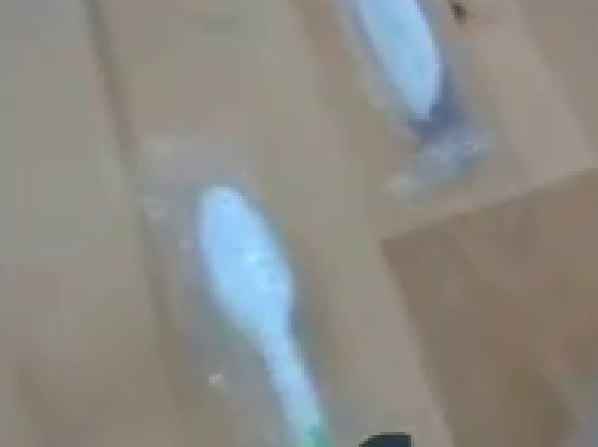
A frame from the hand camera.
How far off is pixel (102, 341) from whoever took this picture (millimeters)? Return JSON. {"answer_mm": 198}
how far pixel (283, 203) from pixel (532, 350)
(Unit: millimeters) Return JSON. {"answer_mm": 59}
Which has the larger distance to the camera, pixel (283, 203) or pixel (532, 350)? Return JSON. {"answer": "pixel (283, 203)"}
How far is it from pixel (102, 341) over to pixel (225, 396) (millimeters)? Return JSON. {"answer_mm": 27}
